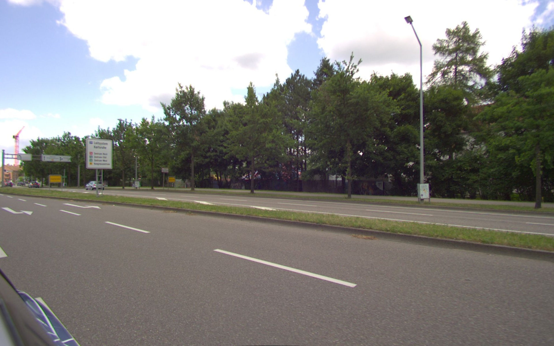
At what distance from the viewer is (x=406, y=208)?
617 inches

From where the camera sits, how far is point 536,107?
13.9m

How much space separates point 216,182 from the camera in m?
61.7

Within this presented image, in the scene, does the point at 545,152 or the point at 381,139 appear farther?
the point at 381,139

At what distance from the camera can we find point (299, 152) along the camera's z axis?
1393 inches

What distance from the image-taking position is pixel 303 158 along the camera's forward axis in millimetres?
33664

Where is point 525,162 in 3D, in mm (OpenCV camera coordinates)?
(15783, -580, 17970)

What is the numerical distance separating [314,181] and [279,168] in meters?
4.90

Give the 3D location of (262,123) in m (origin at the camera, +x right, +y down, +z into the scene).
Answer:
(-0.85, -3.93, 24.06)

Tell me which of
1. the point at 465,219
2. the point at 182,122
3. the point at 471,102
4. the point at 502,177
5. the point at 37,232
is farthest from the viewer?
the point at 182,122

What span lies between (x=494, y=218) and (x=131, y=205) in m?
16.0

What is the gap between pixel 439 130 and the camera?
2583cm

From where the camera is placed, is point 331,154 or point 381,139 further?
point 331,154

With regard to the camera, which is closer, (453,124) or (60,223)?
(60,223)

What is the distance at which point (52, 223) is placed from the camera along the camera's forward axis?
9.73m

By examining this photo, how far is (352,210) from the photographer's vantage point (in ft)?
45.2

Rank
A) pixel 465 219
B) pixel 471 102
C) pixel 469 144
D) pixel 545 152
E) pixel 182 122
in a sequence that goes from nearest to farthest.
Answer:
pixel 465 219
pixel 545 152
pixel 469 144
pixel 471 102
pixel 182 122

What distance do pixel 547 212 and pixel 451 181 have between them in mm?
12447

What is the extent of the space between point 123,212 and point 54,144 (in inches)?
3107

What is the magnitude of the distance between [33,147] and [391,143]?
92.1m

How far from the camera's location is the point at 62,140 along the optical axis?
67.3 m

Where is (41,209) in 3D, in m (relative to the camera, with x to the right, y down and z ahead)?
(-11.56, 1.84, 14.42)

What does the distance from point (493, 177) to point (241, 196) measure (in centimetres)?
2000
